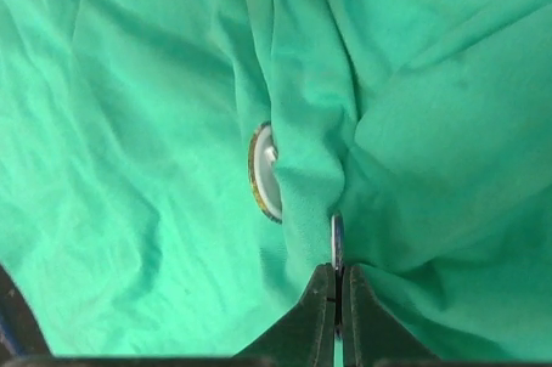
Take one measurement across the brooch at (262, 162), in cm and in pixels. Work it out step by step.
Actual span ≈ 3.8 cm
Edge pixels: (259, 126), (267, 217)
Apparent span = √((267 - 259)² + (217 - 126)²) = 91 px
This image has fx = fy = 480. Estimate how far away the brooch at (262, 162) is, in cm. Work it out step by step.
Distance from the camera = focal length × actual span / apparent span = 480 × 3.8 / 91 = 20.0 cm
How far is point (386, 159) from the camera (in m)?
0.18
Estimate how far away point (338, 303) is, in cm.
11.3
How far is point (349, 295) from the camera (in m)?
0.12
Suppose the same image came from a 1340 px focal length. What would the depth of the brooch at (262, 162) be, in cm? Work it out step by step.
Distance from the camera = focal length × actual span / apparent span = 1340 × 3.8 / 91 = 56.0 cm
